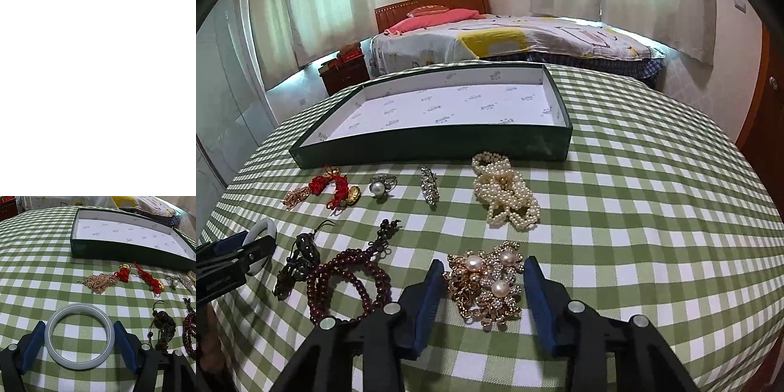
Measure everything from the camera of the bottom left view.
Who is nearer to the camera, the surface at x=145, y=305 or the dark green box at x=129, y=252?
Closer: the surface at x=145, y=305

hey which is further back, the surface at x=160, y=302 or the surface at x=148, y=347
Probably the surface at x=160, y=302.

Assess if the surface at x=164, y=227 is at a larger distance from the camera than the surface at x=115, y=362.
yes

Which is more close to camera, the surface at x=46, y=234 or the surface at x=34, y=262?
The nearer one is the surface at x=34, y=262.

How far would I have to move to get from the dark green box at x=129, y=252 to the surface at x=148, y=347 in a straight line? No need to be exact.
I'd say 15 centimeters.

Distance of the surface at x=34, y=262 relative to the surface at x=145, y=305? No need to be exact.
Just about 18 centimeters.

